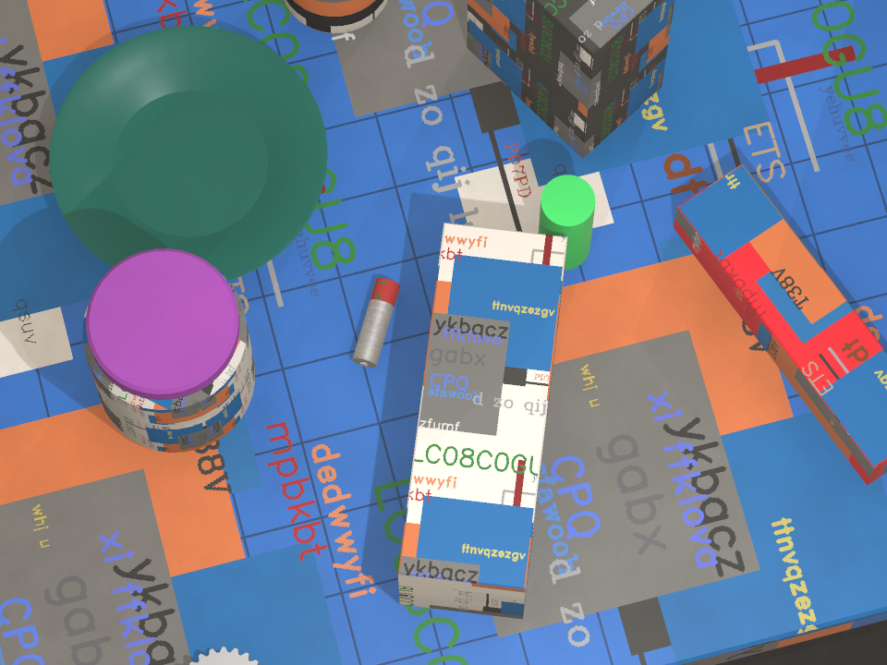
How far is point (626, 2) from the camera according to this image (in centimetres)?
194.3

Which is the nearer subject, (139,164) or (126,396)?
(126,396)

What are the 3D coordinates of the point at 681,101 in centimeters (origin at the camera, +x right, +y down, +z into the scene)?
(13.9, -13.5, 210.2)

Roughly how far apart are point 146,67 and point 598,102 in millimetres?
271

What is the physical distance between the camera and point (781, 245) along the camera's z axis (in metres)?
2.036

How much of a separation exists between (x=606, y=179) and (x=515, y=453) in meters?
0.206

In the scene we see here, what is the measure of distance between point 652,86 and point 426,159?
0.451 ft

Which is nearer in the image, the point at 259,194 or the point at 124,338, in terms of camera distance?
the point at 124,338

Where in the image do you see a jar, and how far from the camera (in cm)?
(169, 350), 194.0 cm

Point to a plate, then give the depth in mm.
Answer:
(189,150), 2089 mm

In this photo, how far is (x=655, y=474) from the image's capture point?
80.14 inches

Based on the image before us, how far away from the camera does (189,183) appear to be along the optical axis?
2083 millimetres

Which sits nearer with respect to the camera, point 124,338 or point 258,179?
point 124,338

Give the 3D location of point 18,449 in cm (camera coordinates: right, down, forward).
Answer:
(-24.1, 6.6, 204.0)

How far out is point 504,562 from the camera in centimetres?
194.5

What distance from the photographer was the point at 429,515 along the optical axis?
6.406 ft

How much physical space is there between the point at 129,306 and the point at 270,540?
16.8cm

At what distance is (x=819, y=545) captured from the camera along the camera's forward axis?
79.65 inches

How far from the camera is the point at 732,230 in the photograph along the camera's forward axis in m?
2.038
